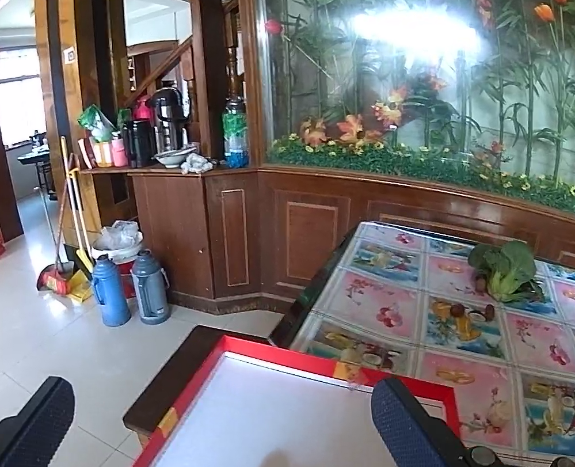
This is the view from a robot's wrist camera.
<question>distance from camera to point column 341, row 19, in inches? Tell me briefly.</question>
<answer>The distance from the camera to point column 341, row 19 is 50.5 inches.</answer>
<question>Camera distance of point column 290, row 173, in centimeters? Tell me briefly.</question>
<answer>The range from the camera to point column 290, row 173 is 150.8 centimeters.</answer>
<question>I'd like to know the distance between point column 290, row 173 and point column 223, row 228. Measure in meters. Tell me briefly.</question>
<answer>Point column 290, row 173 and point column 223, row 228 are 0.405 meters apart.</answer>
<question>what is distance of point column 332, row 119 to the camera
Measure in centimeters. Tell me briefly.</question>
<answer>The camera is separated from point column 332, row 119 by 144.5 centimeters.</answer>
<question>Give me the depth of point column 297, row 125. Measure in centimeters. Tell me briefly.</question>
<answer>Looking through the camera, point column 297, row 125 is about 151.9 centimeters away.</answer>
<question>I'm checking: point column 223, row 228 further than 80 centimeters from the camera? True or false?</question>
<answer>True.</answer>
